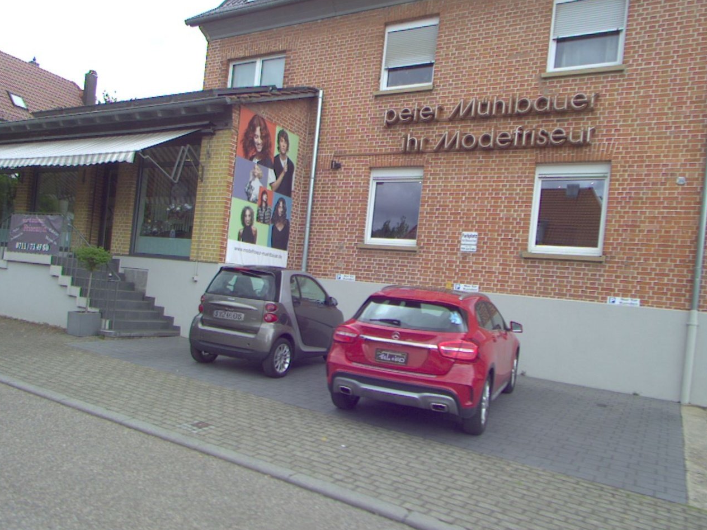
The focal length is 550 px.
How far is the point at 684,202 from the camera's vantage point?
924cm

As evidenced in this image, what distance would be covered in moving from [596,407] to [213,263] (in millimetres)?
7208

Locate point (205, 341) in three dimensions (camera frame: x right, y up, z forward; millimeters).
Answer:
(-2203, -1104, 8132)

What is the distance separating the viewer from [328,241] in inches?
496

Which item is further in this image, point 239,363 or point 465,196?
point 465,196

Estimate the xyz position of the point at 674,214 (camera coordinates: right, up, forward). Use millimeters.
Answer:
(5327, 798, 9285)

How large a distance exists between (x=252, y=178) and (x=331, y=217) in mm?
2065

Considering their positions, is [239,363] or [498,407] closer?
[498,407]

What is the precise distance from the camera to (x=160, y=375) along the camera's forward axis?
24.4ft

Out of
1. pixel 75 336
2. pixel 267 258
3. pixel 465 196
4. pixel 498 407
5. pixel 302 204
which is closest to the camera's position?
pixel 498 407

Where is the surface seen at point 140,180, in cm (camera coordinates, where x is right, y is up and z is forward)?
(-476, 181, 1241)

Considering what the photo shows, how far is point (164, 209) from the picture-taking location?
12.8m

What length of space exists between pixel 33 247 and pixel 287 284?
6481 mm

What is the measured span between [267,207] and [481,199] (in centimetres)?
447

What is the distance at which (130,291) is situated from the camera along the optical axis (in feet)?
38.3

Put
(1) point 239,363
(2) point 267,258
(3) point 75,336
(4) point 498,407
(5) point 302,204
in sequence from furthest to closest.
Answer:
(5) point 302,204, (2) point 267,258, (3) point 75,336, (1) point 239,363, (4) point 498,407

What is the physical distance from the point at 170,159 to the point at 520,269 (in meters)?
8.16

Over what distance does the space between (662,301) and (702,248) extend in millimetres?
988

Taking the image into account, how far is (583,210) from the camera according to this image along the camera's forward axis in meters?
14.3

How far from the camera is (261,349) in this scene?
302 inches

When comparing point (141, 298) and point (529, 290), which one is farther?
point (141, 298)

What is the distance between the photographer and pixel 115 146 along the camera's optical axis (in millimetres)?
11580

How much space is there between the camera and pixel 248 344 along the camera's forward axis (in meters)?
7.76
